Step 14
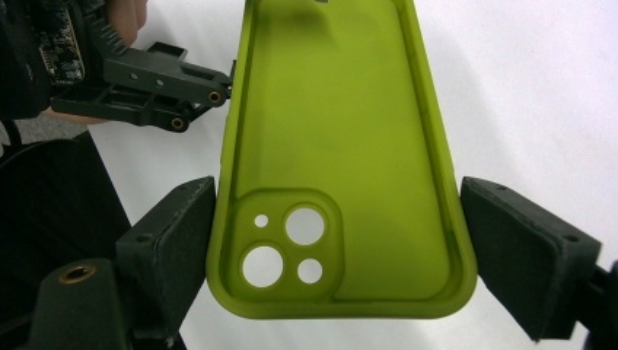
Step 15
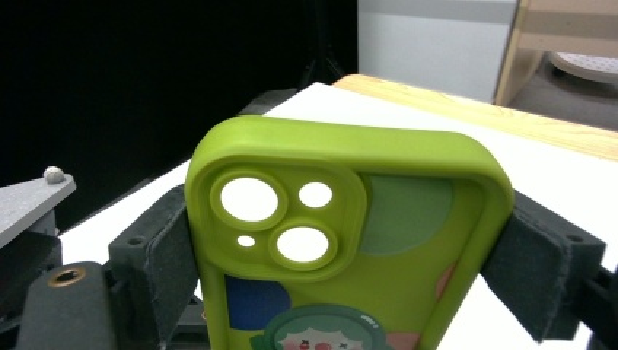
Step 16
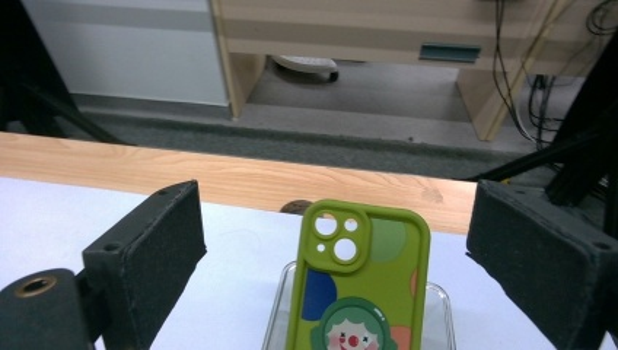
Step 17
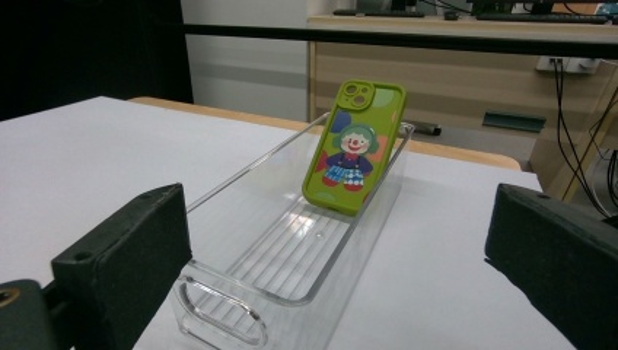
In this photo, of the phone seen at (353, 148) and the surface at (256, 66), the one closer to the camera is the phone seen at (353, 148).
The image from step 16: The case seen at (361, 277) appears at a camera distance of 19 centimetres.
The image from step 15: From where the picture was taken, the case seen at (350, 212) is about 7 centimetres away.
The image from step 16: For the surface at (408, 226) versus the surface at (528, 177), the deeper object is the surface at (528, 177).
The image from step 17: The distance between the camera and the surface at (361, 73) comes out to 147 centimetres.
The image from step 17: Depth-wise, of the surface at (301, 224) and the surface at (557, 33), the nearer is the surface at (301, 224).
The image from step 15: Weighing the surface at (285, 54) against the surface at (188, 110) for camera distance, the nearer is the surface at (188, 110).
